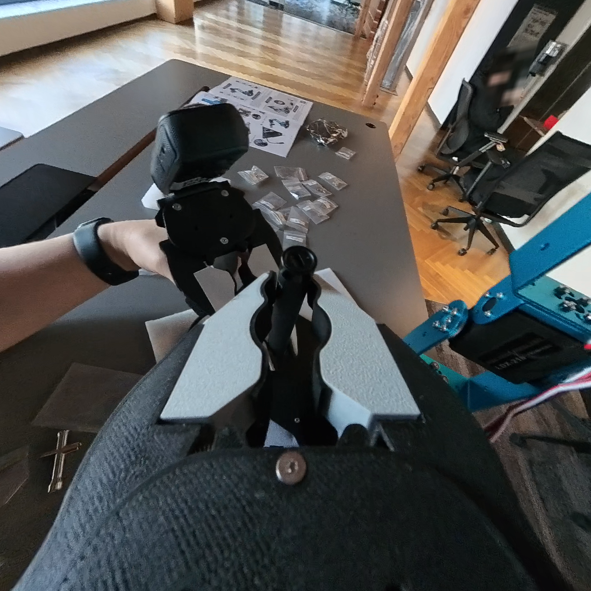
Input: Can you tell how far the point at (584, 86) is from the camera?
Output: 379.3 cm
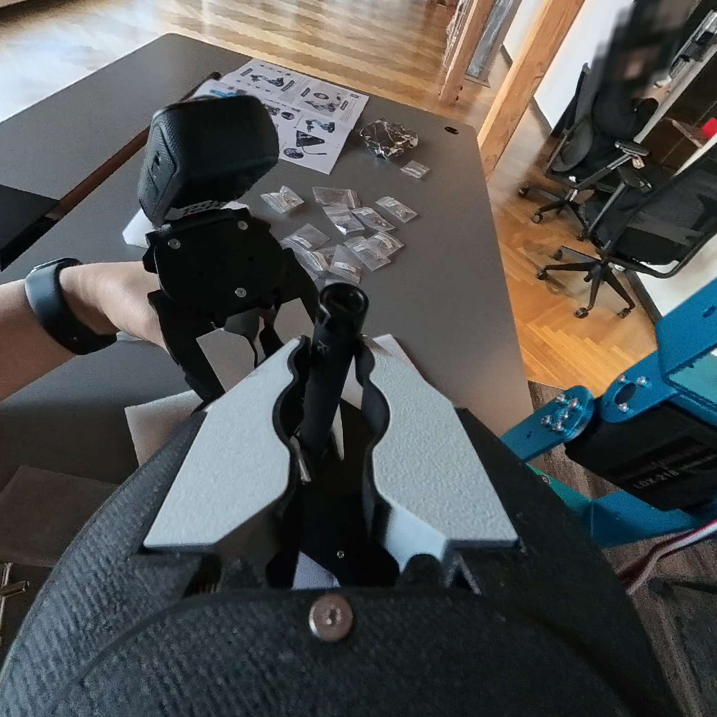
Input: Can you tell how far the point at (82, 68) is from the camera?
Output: 259.8 cm
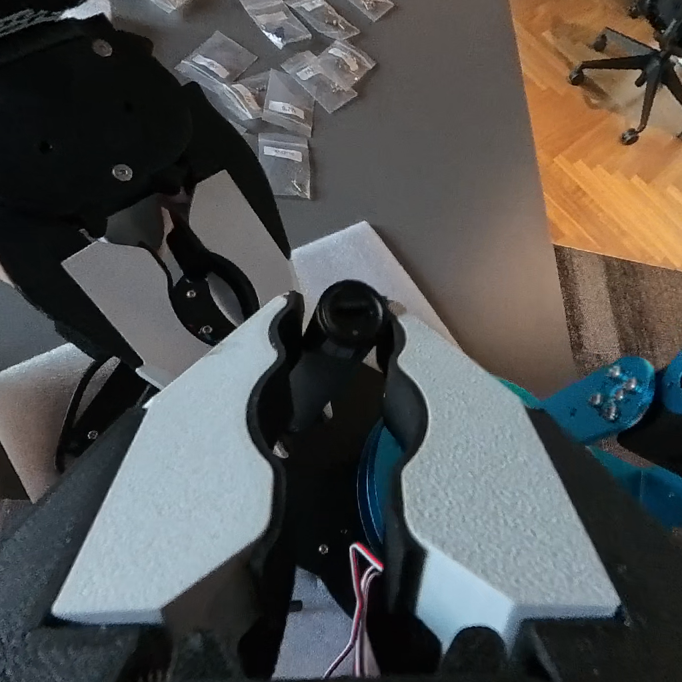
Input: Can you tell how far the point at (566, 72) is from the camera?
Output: 249.4 cm
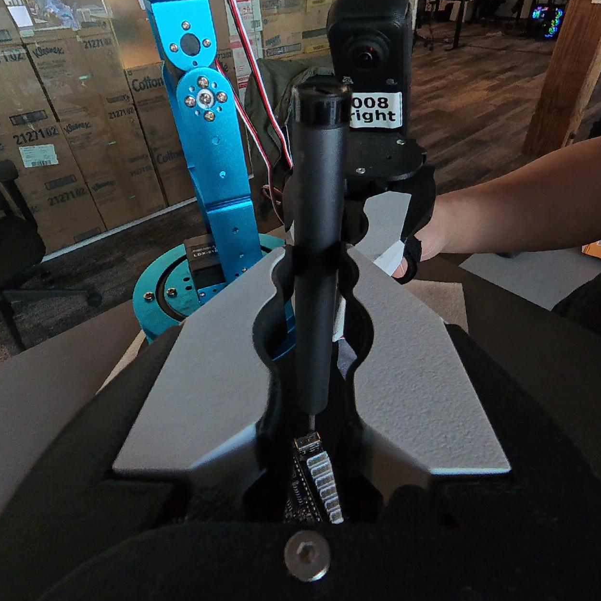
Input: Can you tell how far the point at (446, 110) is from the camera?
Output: 390.5 cm
